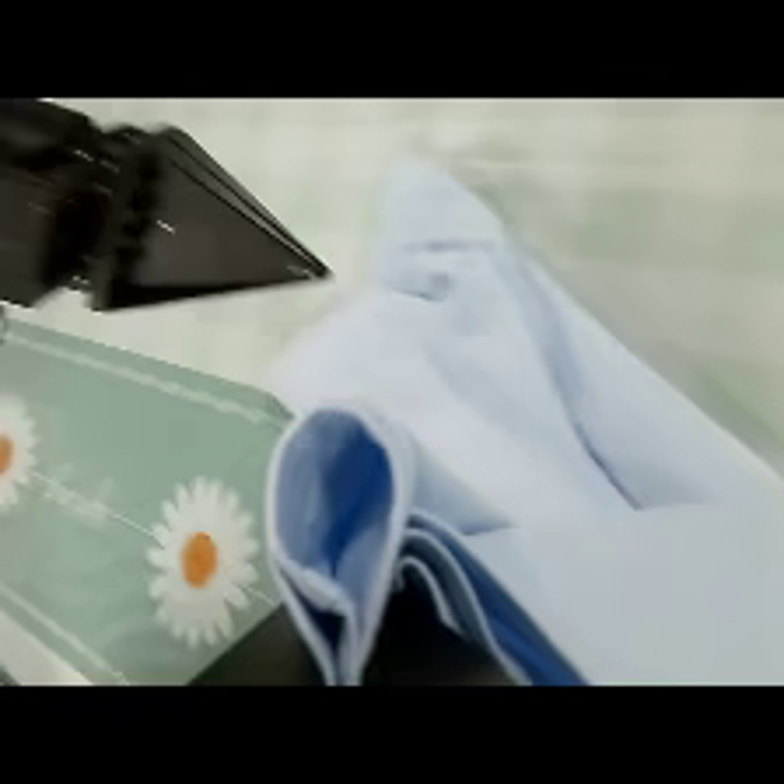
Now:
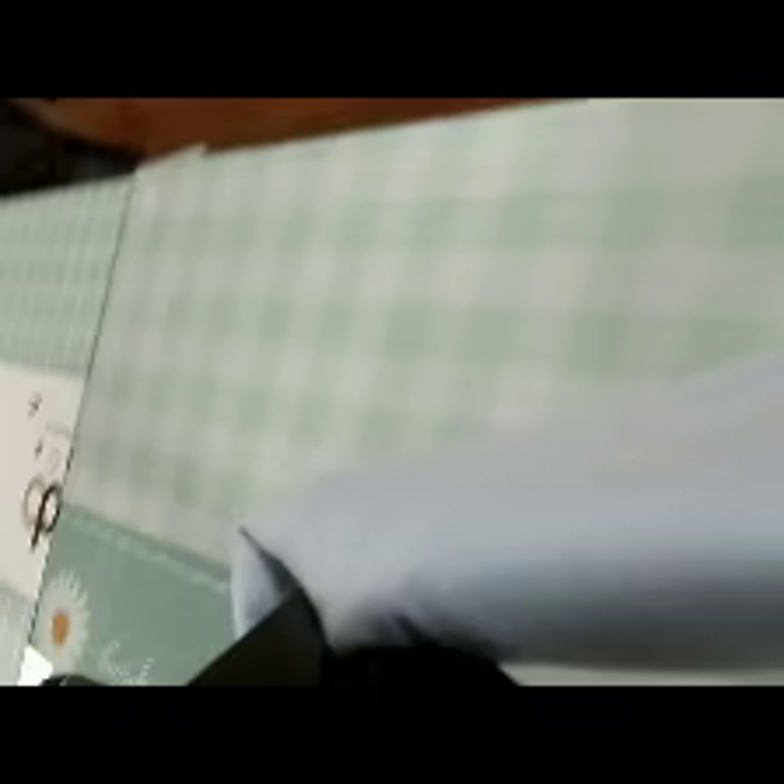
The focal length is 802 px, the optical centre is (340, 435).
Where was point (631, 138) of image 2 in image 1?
out of view
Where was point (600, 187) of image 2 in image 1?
out of view
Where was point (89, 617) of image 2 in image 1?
[48, 444]
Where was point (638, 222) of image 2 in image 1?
out of view
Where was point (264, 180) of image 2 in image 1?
out of view
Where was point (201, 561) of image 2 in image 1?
[188, 375]
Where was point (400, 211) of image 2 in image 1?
out of view
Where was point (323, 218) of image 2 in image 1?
out of view
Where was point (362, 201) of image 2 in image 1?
out of view
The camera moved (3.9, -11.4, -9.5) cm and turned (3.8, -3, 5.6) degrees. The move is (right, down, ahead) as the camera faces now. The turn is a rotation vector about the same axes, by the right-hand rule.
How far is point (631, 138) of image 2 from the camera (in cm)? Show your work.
Same point in image 1: out of view, so can't triangulate
Depth by eye ≈ 50.1 cm
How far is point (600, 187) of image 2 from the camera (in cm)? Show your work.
Same point in image 1: out of view, so can't triangulate
Depth by eye ≈ 51.5 cm
